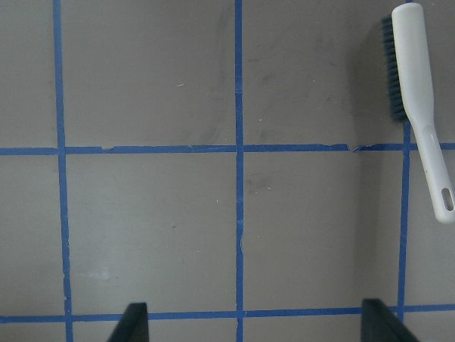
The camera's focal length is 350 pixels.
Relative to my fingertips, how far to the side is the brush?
right 215 millimetres
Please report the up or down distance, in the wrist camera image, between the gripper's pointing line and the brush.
up 145 millimetres
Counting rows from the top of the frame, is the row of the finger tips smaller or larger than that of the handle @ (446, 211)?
larger
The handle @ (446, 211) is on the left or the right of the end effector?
right
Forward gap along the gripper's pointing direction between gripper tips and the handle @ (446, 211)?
259 millimetres
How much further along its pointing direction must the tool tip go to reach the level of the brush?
296 millimetres
